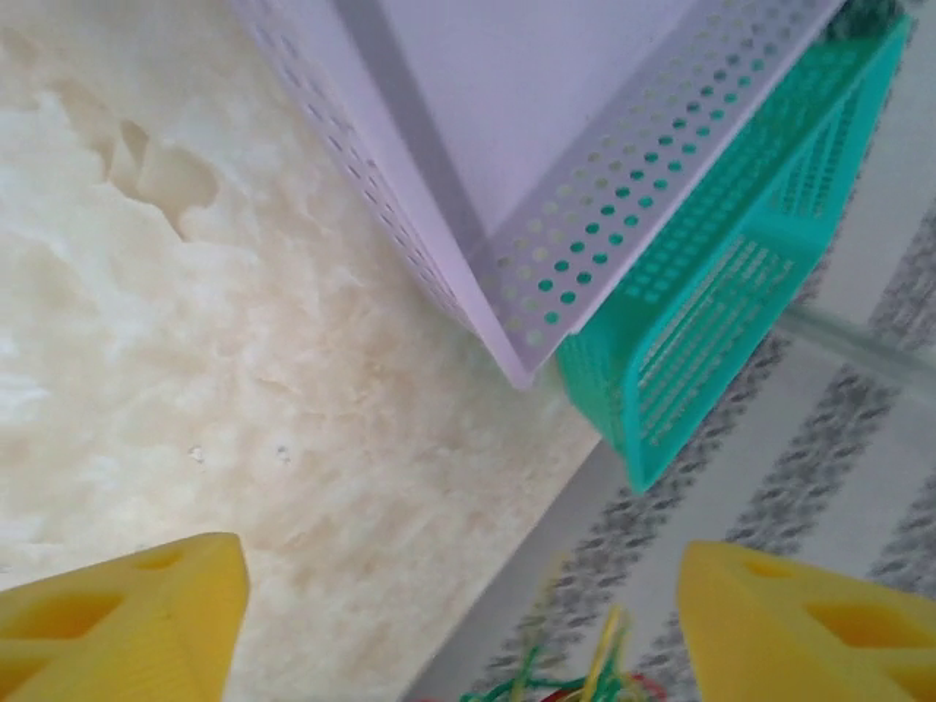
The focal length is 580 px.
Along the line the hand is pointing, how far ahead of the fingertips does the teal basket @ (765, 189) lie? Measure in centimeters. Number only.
29.0
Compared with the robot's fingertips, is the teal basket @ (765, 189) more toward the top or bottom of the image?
top
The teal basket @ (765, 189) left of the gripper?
no
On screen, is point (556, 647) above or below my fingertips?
below
